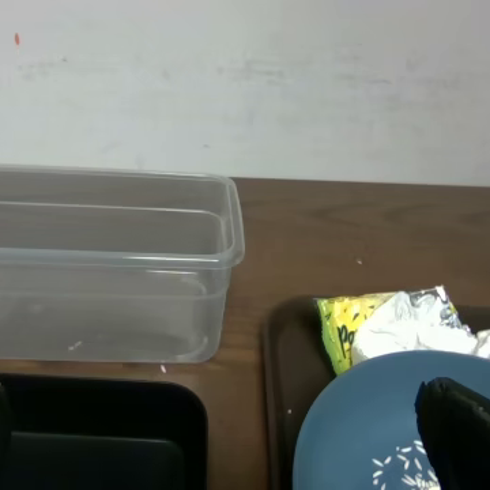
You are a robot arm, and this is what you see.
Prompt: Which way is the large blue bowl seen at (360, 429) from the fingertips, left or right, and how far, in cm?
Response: Right by 8.7 centimeters.

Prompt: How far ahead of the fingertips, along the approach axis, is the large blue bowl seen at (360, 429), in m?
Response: 0.113 meters.

